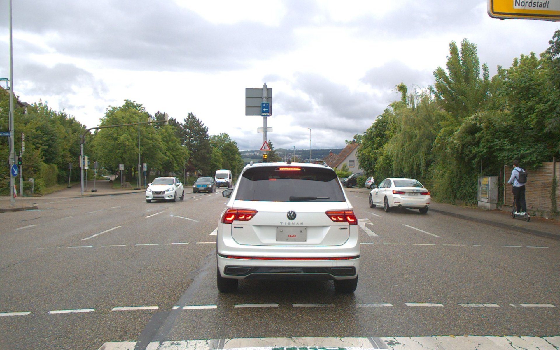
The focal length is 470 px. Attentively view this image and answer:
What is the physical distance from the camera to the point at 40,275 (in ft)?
24.6

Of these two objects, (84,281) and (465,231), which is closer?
(84,281)

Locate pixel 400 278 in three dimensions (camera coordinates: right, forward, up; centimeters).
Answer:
(176, 716, -154)

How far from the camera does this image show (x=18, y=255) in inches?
380

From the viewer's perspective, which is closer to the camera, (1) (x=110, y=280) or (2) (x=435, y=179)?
(1) (x=110, y=280)

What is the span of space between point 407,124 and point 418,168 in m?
3.33

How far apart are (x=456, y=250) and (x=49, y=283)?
777 cm

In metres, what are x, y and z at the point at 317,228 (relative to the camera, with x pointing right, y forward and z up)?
(0.38, 5.44, -0.62)

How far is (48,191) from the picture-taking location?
4168cm

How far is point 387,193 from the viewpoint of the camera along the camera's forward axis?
20.6 m

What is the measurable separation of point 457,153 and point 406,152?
472 inches

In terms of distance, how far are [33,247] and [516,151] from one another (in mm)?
16484

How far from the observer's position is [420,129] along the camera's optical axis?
110 ft

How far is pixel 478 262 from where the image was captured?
28.0ft

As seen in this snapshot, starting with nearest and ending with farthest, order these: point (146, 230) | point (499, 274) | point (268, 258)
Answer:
1. point (268, 258)
2. point (499, 274)
3. point (146, 230)

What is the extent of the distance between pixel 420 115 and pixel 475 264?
1011 inches

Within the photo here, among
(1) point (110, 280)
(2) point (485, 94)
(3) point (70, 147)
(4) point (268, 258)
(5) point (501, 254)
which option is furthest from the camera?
(3) point (70, 147)

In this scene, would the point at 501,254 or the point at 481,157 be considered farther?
the point at 481,157

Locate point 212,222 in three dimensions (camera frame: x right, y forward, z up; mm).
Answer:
(-2333, 15236, -1554)

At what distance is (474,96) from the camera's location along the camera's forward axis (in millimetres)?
23754

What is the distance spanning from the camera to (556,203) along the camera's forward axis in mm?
16714

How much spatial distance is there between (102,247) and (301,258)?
6490 millimetres

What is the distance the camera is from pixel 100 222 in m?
16.0
